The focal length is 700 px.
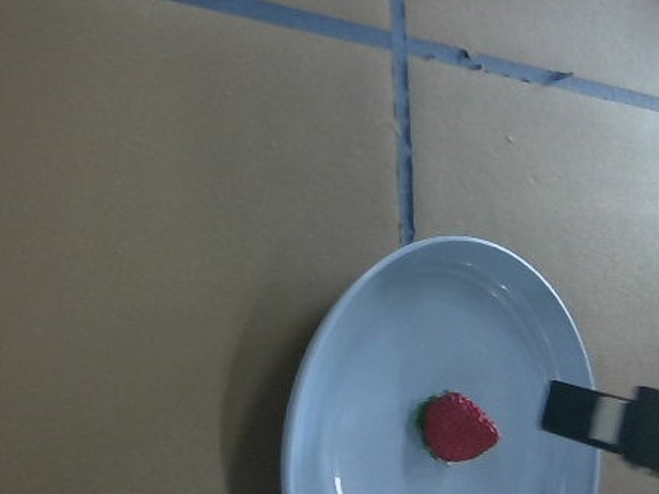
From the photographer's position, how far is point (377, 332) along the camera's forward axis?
0.333 metres

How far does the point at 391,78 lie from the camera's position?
1.178 feet

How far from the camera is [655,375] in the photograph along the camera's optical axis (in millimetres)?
475

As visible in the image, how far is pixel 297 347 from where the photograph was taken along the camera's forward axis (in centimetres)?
31.4

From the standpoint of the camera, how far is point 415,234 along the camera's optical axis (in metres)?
0.361

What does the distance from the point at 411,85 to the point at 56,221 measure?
0.195 metres

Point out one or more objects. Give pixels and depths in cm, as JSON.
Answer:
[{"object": "strawberry", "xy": [456, 426], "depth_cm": 33.8}]

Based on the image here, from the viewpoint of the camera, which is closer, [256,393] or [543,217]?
[256,393]

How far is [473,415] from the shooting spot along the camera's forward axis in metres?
0.337

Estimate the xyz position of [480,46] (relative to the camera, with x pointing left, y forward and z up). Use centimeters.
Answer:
(-8.6, 40.1, 11.4)

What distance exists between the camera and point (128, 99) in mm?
277

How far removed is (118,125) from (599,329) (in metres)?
0.319

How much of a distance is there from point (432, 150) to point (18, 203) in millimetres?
208

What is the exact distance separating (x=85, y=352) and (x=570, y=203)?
0.997ft

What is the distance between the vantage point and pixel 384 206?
350mm

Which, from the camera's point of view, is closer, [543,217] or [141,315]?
[141,315]

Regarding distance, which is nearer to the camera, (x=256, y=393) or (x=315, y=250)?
(x=256, y=393)

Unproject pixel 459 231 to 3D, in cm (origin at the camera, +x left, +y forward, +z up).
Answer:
(-7.0, 38.0, 0.9)
